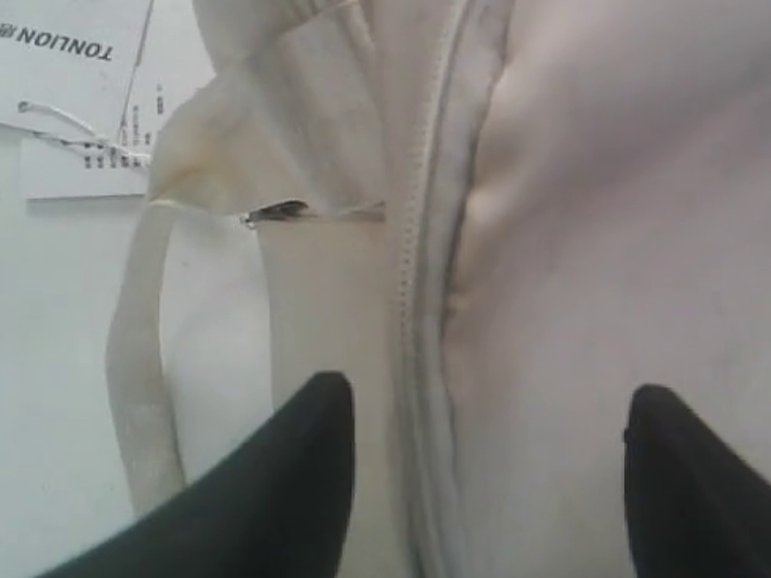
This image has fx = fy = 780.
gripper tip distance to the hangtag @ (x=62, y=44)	24.9 cm
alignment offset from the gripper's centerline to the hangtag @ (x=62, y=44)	15.5 cm left and 3.6 cm up
